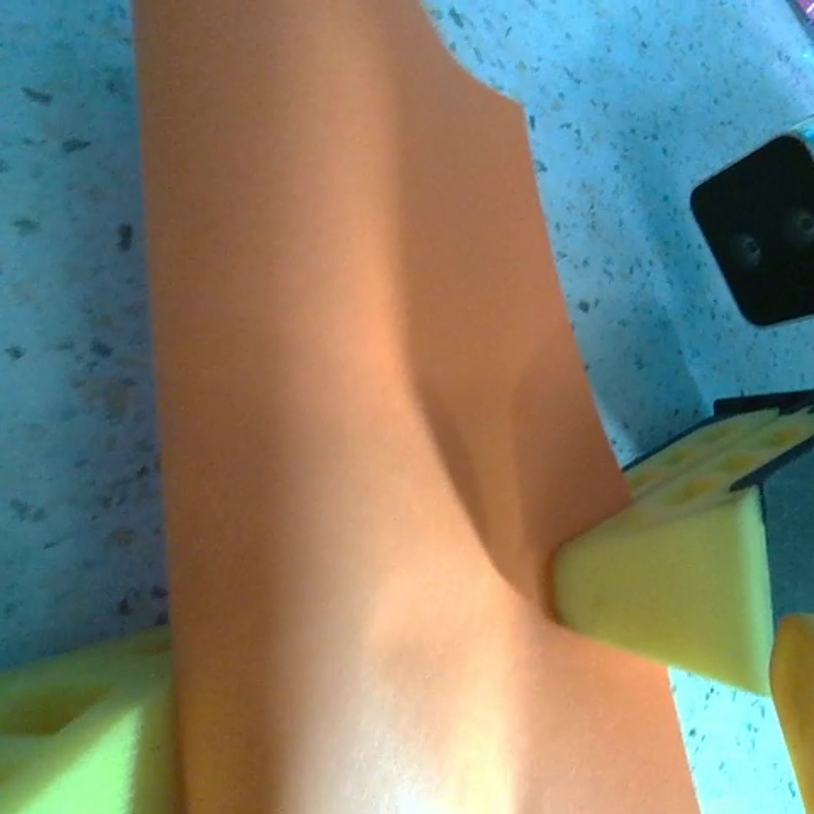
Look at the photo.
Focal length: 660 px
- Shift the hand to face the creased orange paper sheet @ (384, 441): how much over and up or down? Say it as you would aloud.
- left by two centimetres, then up by two centimetres
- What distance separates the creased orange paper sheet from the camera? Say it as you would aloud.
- ten centimetres
